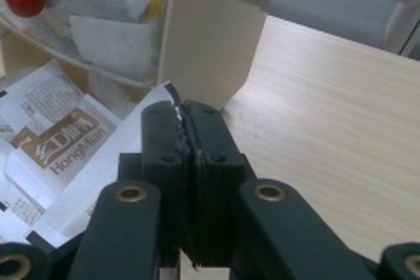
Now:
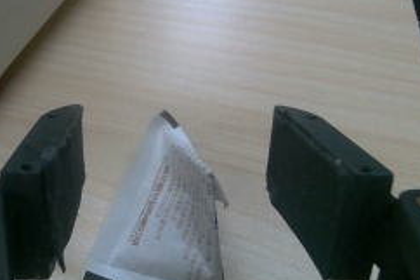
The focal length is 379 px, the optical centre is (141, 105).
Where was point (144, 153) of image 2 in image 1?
hidden
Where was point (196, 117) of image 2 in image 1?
hidden
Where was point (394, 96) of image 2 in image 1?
out of view
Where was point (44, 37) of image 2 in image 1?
hidden
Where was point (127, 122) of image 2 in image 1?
hidden
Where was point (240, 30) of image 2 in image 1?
[324, 185]
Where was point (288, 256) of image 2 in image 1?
out of view
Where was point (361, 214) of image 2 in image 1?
on the gripper
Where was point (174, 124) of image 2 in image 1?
hidden
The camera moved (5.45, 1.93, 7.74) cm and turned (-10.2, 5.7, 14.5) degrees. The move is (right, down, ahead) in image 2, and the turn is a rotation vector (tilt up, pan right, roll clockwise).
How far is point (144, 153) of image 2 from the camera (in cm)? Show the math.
Match in image 1: hidden, so can't triangulate
Estimated depth ≈ 15.6 cm
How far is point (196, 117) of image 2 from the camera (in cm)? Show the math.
Match in image 1: hidden, so can't triangulate
Estimated depth ≈ 17.6 cm
